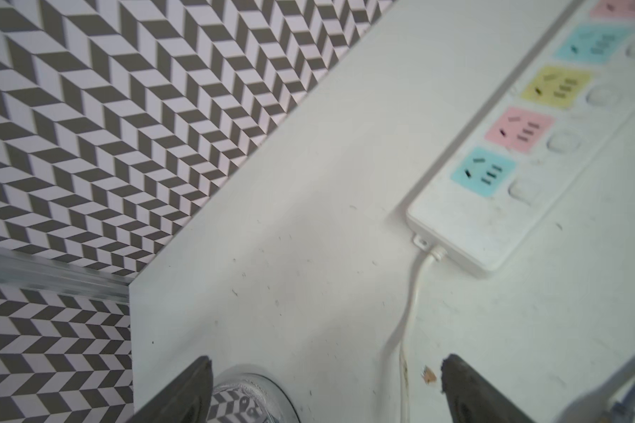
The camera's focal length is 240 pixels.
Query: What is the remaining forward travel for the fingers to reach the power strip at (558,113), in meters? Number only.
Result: 0.146
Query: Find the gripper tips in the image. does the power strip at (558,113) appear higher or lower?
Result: higher
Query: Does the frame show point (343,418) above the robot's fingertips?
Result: no
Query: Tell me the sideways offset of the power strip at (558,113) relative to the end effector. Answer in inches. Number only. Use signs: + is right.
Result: +7.6
